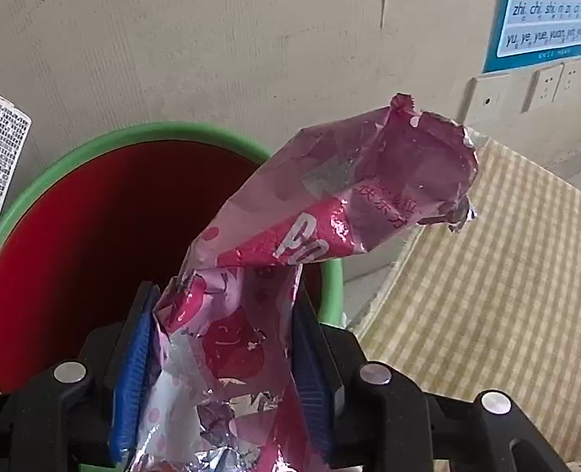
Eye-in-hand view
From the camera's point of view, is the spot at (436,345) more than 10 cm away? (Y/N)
Y

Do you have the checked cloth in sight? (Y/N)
Y

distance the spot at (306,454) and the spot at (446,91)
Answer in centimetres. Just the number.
53.6

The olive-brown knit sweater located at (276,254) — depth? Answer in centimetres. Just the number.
not in the image

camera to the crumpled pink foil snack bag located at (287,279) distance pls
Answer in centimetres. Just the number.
11.0

